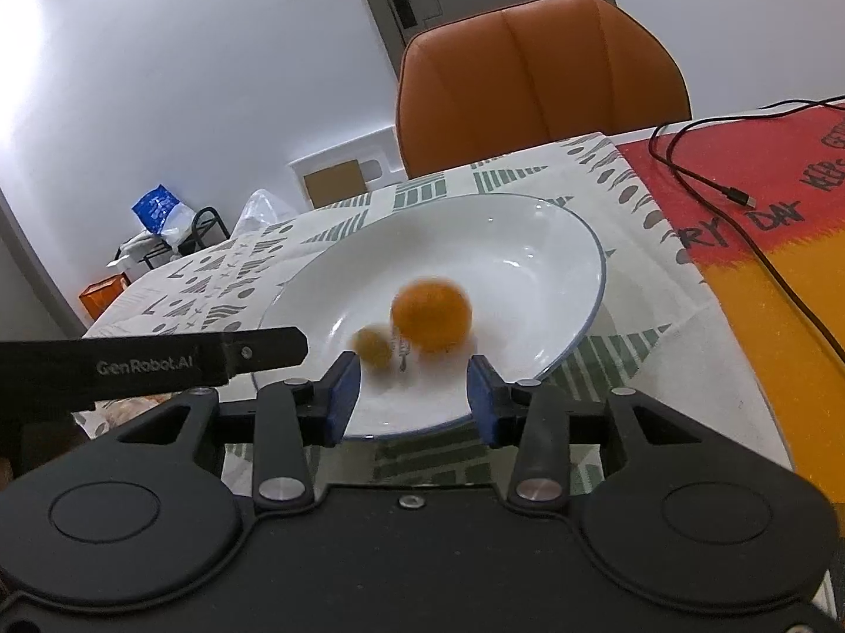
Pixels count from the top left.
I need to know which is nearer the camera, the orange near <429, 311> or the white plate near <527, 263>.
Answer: The orange.
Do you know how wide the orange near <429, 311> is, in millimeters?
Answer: Probably around 42 millimeters.
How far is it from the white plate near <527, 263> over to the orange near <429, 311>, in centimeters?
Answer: It comes to 7.7 centimeters.
